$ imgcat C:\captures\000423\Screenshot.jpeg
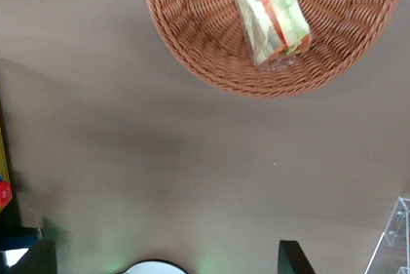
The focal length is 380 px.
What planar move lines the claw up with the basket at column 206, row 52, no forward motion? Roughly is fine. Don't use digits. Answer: Right one inch, up four inches.
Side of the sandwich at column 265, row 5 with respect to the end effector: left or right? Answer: Right.
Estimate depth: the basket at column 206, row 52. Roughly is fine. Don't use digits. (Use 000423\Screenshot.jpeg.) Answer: Twenty inches.
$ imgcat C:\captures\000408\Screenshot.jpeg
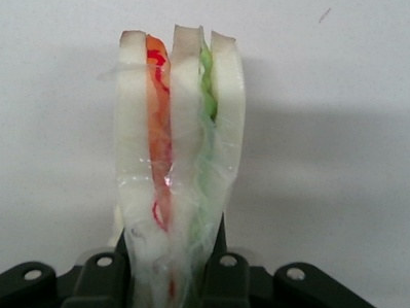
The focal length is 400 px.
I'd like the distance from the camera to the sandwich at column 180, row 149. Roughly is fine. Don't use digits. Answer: Five inches.
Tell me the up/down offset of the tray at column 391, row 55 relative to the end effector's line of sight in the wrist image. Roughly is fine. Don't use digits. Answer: Up three inches.
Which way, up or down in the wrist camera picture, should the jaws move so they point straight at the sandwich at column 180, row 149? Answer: Up.
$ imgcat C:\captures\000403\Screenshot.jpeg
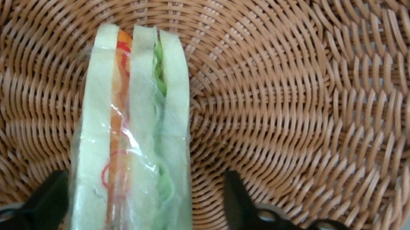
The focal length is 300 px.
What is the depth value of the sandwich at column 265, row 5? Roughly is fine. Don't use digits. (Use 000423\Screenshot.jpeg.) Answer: Sixteen inches.
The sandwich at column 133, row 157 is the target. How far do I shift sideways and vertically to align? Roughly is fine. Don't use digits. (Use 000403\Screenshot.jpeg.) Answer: Left zero inches, up one inch.
